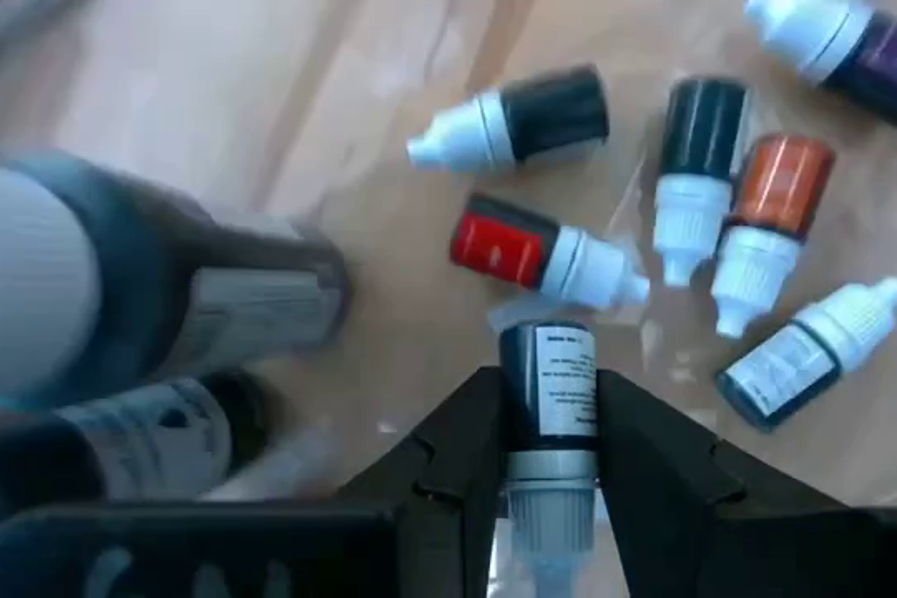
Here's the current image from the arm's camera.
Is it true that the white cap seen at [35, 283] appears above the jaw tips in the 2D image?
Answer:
yes
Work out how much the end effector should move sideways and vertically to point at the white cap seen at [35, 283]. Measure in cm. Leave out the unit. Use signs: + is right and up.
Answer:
[-6.2, 3.7]
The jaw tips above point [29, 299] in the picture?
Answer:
no
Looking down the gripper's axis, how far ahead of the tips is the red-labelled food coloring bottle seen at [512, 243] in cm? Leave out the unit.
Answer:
2.1
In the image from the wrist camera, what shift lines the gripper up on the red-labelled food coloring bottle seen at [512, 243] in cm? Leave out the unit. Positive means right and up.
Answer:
[-0.9, 2.7]
